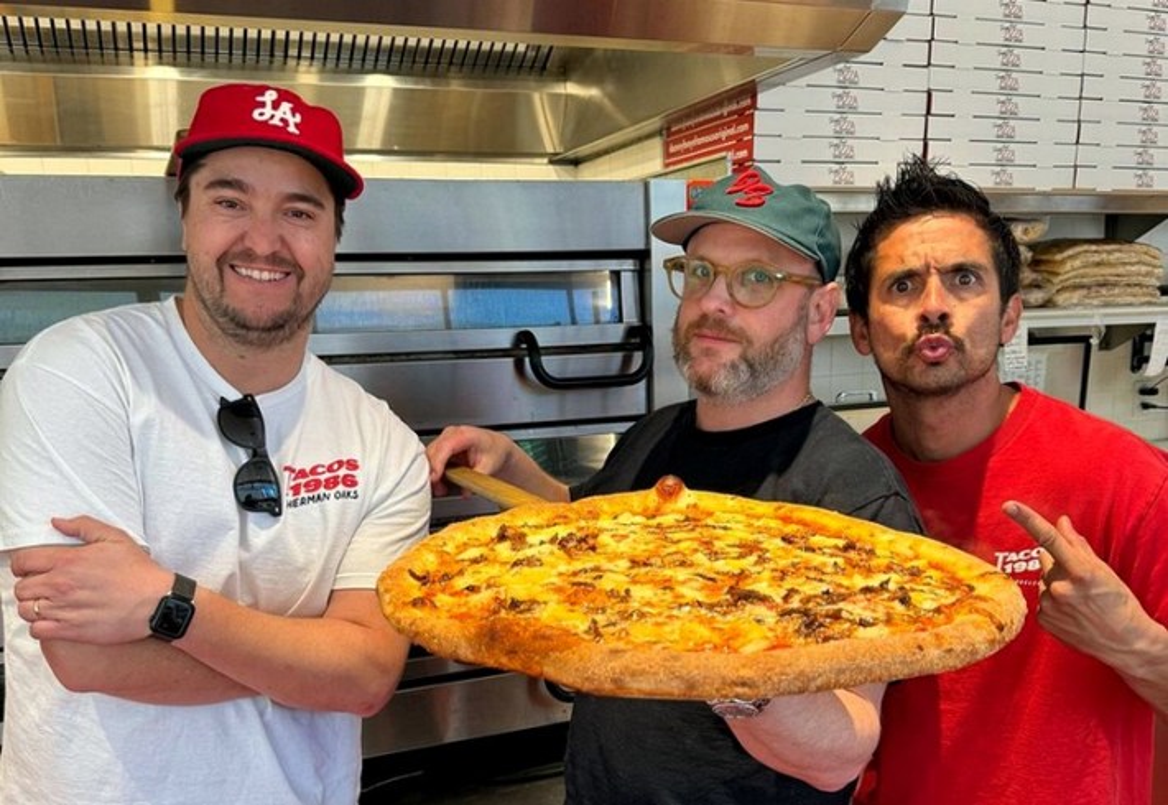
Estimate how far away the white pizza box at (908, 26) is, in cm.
265.4
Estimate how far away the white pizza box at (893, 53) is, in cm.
265.6
